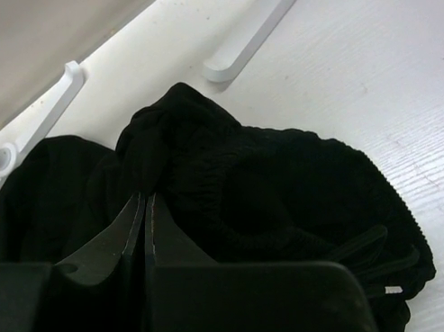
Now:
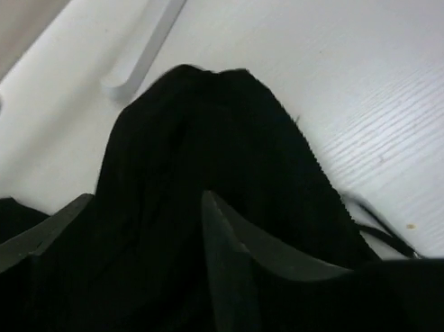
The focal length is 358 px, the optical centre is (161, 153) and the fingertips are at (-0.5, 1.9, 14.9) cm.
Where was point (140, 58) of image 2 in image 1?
[247, 46]
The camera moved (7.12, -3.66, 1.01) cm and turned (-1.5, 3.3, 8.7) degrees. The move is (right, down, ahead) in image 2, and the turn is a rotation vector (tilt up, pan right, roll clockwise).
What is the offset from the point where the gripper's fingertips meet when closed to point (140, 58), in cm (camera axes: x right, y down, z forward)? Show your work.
In image 1: (247, 46)
Lens distortion: small
Corrected for the turn = (247, 46) rotated by (1.5, -3.3, -8.7) degrees = (208, 27)
Shift in x = 208 − 140 = 68 px
Pixels from centre = 208 − 161 = 47 px
Depth = (focal length × move right − pixels from centre × move ahead) ÷ shift = (358 × 7.12 − 47 × 1.01) ÷ 68 = (2548.96 − 47.47) ÷ 68 = 2501.49 ÷ 68 = 36.8 cm
Right of the camera = (x − centre x) × depth ÷ focal length = (140 − 161) × 36.8 ÷ 358 = -2.2 cm
Down from the camera = (y − centre y) × depth ÷ focal length = (58 − 153) × 36.8 ÷ 358 = -9.8 cm
From the fingertips = (right, down, depth) − fingertips = (-2.2, -9.8, 36.8) − (-0.5, 1.9, 14.9) = (-1.7, -11.7, 21.9) cm
Between the fingers? no
